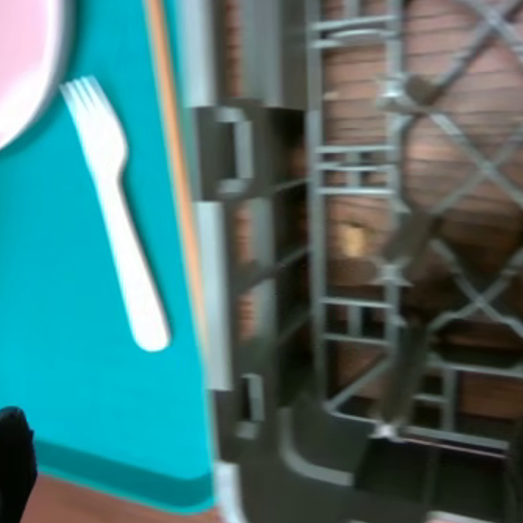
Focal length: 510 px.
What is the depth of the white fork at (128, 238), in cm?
29.2
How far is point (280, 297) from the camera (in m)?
0.210
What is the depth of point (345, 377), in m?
0.260
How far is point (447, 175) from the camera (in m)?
0.225
